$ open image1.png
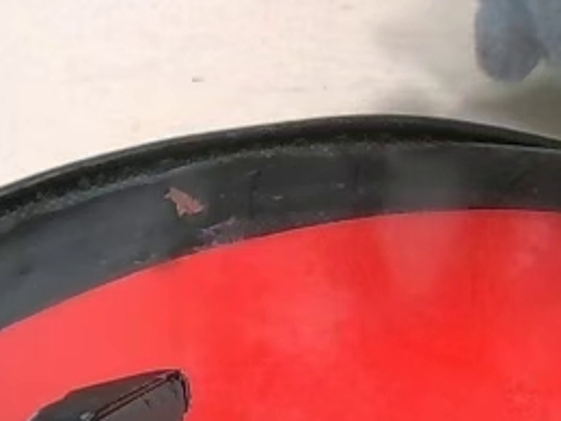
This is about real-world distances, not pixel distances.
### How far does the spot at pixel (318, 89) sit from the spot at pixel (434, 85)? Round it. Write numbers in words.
Three centimetres.

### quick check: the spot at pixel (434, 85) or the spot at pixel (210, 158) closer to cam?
The spot at pixel (210, 158).

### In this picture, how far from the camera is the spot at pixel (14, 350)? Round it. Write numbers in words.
Thirteen centimetres.

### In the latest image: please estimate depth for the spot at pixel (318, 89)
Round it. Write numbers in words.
Twenty centimetres.

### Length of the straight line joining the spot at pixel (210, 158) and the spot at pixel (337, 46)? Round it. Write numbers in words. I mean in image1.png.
Nine centimetres.

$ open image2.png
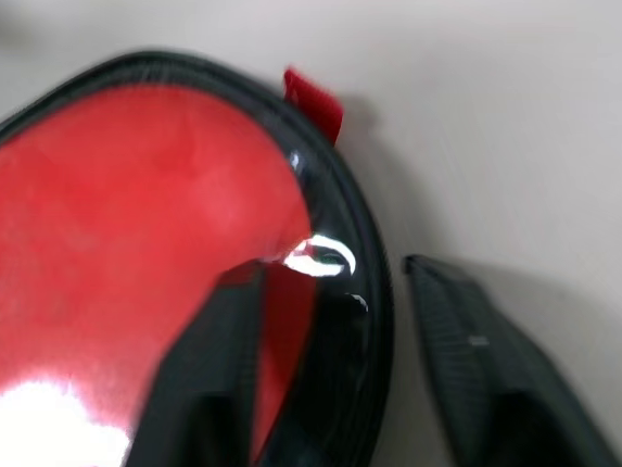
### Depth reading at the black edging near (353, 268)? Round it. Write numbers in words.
Ten centimetres.

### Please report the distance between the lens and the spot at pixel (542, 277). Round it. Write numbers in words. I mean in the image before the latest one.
Twelve centimetres.

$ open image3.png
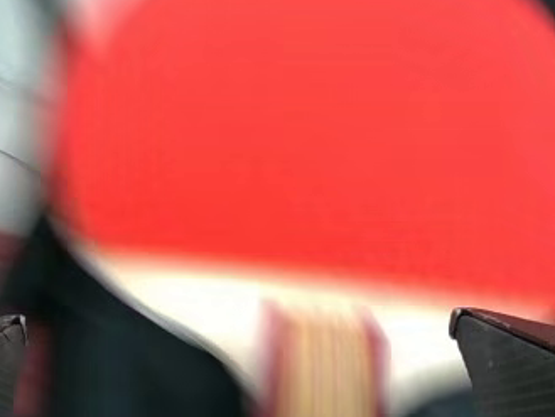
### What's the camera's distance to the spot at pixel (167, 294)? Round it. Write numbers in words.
Eighteen centimetres.

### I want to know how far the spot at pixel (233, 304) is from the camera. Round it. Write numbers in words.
Eighteen centimetres.

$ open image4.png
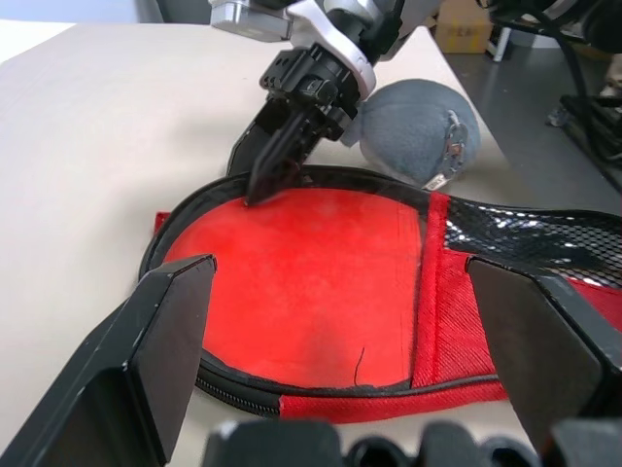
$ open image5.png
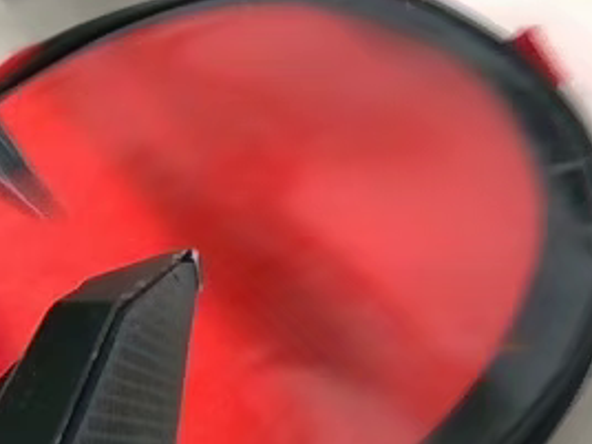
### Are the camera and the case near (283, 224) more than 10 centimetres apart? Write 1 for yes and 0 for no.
1

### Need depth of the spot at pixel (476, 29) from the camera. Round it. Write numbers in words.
Twenty-four centimetres.

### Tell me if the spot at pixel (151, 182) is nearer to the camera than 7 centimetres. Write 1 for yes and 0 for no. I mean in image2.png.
0

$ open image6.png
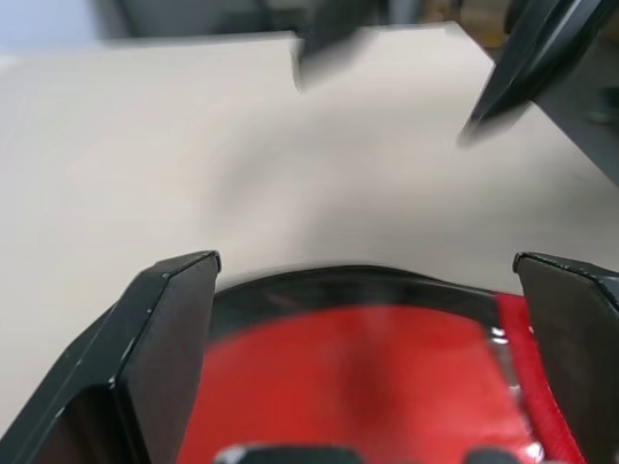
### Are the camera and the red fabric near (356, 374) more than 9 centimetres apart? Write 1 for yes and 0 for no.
1

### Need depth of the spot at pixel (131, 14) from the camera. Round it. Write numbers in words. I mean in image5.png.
Twenty-six centimetres.

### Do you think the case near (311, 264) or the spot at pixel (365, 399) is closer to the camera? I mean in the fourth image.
The spot at pixel (365, 399).

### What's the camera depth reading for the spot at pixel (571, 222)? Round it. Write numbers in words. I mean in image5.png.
Twenty-one centimetres.

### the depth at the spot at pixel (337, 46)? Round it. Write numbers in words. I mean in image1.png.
Twenty-two centimetres.

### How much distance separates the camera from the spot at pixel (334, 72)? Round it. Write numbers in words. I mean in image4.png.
Twenty-three centimetres.

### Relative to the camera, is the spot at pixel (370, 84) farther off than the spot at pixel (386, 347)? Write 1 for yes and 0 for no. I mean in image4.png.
1

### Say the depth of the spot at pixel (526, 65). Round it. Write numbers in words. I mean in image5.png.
Twenty-four centimetres.

